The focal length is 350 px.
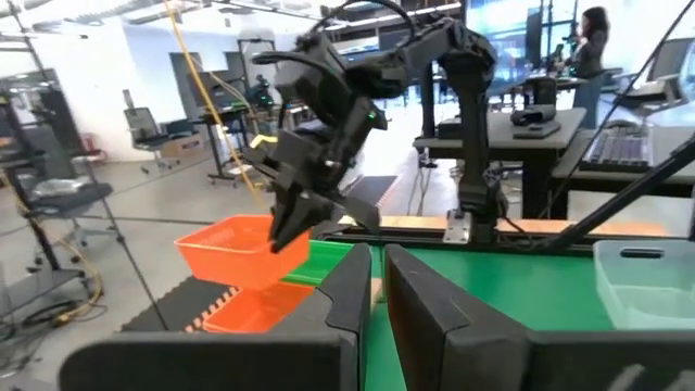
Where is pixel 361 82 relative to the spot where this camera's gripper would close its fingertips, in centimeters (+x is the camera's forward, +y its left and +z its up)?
(30.7, -0.3, 15.8)

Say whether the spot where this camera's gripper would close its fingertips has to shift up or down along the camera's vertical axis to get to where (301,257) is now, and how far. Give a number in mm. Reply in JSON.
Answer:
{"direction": "down", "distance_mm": 61}

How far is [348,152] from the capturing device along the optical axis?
0.41 m

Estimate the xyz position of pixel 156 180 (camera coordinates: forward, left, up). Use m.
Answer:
(5.397, 2.987, 0.285)

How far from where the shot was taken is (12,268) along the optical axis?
294.6 centimetres

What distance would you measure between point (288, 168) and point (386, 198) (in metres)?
3.16

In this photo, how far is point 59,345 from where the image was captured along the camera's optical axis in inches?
83.27

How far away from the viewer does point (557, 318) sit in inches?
21.22

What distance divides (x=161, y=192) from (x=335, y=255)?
5.20 m

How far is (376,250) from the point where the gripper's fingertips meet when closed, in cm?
71.4

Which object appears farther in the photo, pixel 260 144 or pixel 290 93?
pixel 260 144

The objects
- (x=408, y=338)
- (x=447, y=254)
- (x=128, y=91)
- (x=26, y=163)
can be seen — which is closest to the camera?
(x=408, y=338)

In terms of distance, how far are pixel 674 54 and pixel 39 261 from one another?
20.844ft

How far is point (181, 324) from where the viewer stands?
2.16 m

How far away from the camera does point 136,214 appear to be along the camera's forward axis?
4.25m

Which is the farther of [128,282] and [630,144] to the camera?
[128,282]

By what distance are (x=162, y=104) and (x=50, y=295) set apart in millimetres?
3794

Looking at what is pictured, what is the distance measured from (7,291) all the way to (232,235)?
3.15 metres

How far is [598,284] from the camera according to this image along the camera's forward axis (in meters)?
0.56

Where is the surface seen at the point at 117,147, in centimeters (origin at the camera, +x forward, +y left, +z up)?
(542.3, 362.0, 81.2)

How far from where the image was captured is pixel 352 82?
415 millimetres

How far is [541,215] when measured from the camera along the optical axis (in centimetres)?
95.4

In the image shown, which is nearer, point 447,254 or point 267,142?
point 267,142

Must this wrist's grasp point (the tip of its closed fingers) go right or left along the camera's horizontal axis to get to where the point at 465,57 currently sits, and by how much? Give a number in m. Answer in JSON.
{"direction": "right", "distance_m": 0.181}

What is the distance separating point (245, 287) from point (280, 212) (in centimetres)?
11.4

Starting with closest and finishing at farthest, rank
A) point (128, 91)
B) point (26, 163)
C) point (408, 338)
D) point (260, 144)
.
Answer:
point (408, 338)
point (260, 144)
point (26, 163)
point (128, 91)

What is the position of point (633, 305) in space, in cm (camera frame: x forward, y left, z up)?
(53.9, -44.0, -16.5)
